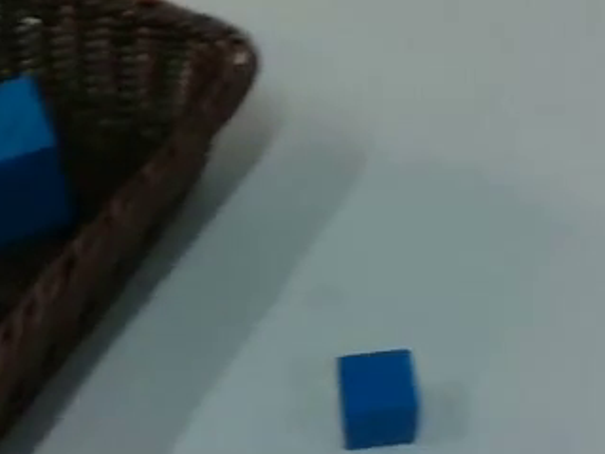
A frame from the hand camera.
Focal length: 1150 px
Now find how far the small blue block located at (378,396) is from the surface at (594,432).

88 mm.

Which is closest to the camera between the surface at (12,31) and the small blue block located at (378,396)?

The small blue block located at (378,396).

Distance between the surface at (12,31) and the surface at (437,194) please

232 mm.

What is the depth value of the surface at (463,78)?

610 mm.

In terms of distance to the camera, which is greater: the surface at (594,432) or the surface at (437,194)?

The surface at (437,194).

Camera-to-surface at (294,337) range?

495 mm.

Can you tell if the surface at (588,31) is more than 300 mm away from the camera?

Yes.

